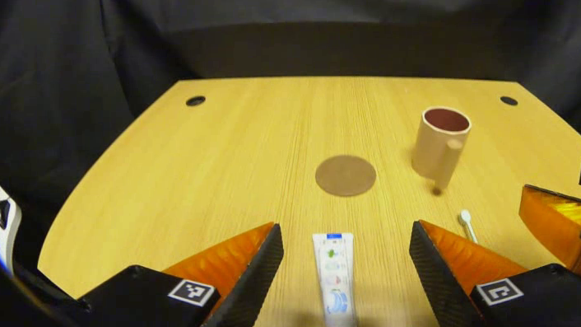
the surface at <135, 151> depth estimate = 46.7 centimetres
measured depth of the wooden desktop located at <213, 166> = 42.6 centimetres
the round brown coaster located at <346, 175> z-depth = 37.9 centimetres
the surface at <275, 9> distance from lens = 53.1 centimetres
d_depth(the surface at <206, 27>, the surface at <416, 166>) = 22.1 centimetres
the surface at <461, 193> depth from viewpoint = 30.7 centimetres
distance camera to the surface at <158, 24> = 58.1 centimetres
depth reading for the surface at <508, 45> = 46.7 centimetres
